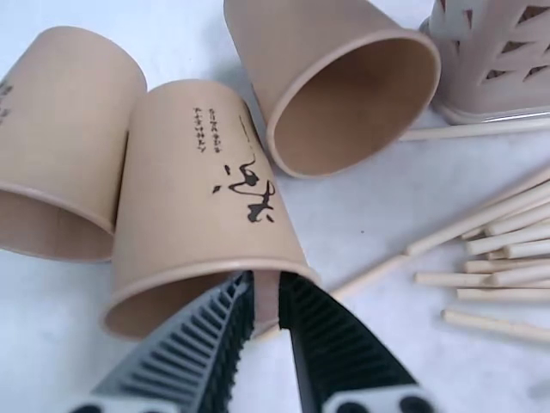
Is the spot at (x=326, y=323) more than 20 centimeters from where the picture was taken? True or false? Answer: false
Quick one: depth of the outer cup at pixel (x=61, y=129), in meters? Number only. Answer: 0.141
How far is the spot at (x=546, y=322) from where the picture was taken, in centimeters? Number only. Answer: 15.3
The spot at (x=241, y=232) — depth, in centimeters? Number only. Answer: 11.0
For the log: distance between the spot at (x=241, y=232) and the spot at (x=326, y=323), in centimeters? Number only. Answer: 3.4
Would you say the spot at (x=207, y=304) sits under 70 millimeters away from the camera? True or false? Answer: false
